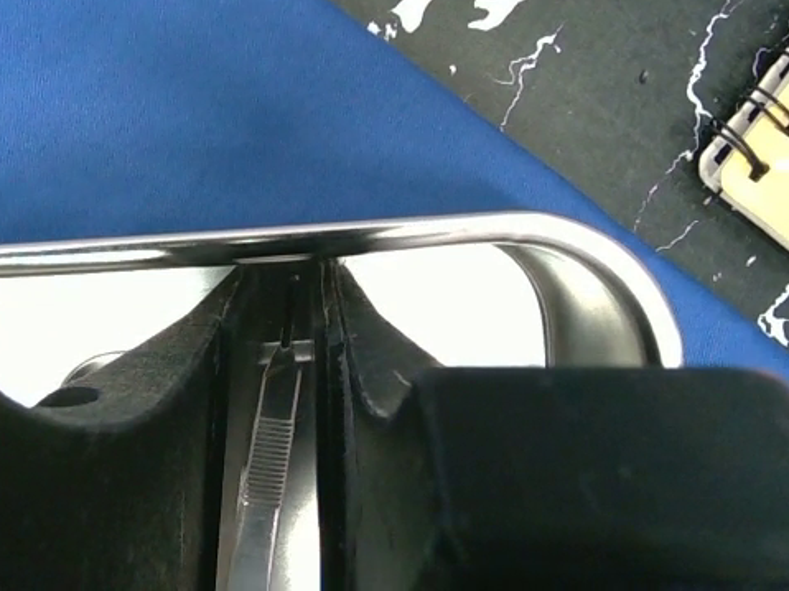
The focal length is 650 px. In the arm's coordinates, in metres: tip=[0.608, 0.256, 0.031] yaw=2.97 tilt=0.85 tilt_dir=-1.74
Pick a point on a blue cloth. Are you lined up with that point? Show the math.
Blue cloth: at (42, 51)
Where the gripper would land if lowered straight down: (283, 274)
Error right in the image ≈ -0.055 m
Error up in the image ≈ 0.050 m
Image right, in the arm's axes = (cos(yaw), sin(yaw)) = (cos(2.97), sin(2.97)) = (-0.985, 0.171)
Image up, in the arm's axes = (-sin(yaw), cos(yaw)) = (-0.171, -0.985)
Move = error right * image right + error up * image up = -0.055 * (-0.985, 0.171) + 0.050 * (-0.171, -0.985) = (0.046, -0.059) m
Target = tip + move = (0.608, 0.256) + (0.046, -0.059) = (0.654, 0.197) m
Length of the move = sqrt(0.046^2 + (-0.059)^2) = 0.075 m
Lined up (within 0.02 m)? 0.075 >= 0.02, so no
